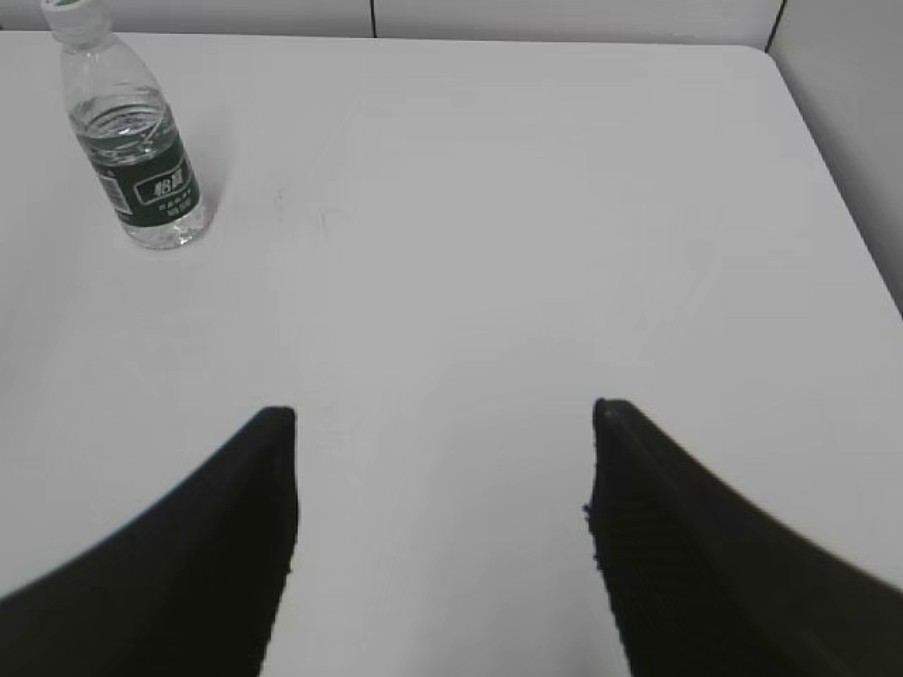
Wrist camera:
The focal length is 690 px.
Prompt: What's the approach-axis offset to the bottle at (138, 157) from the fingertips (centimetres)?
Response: 32.8

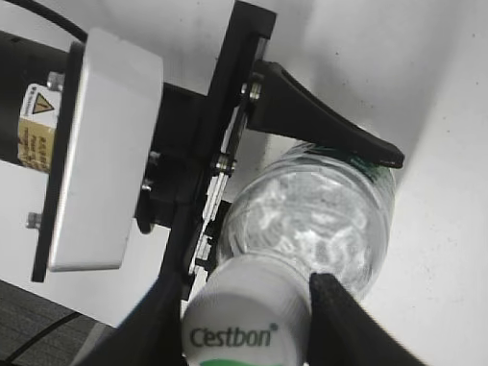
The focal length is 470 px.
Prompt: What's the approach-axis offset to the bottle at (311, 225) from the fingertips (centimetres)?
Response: 4.1

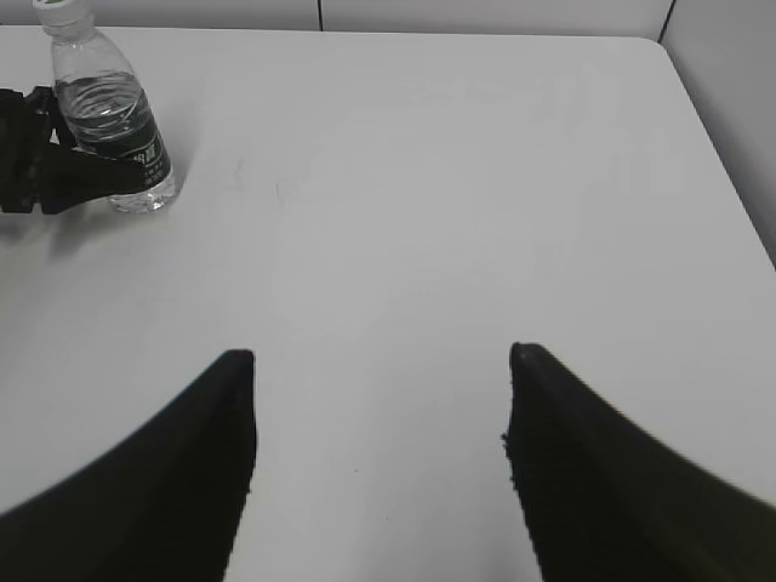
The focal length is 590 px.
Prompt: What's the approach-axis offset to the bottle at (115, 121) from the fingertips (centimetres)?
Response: 32.6

